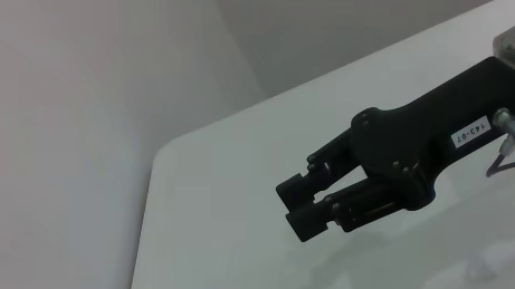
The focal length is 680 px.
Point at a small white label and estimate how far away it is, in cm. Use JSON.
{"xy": [479, 127], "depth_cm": 34.6}
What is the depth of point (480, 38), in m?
0.571
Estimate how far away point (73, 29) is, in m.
0.611
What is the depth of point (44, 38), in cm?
56.3
